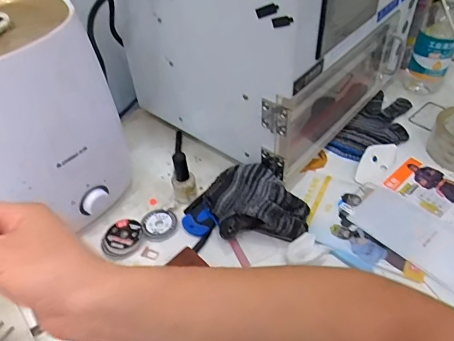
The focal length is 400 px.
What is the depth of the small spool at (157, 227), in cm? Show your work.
Edges: (140, 224), (177, 224)
Physical size ≈ 4.9 cm
Size in the image = 177 - 140 = 37 px
Depth = focal length · physical size / size in the image = 400 · 4.9 / 37 = 53.0 cm
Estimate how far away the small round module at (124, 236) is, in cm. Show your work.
Edges: (101, 239), (142, 239)
Physical size ≈ 5.2 cm
Size in the image = 142 - 101 = 41 px
Depth = focal length · physical size / size in the image = 400 · 5.2 / 41 = 50.7 cm
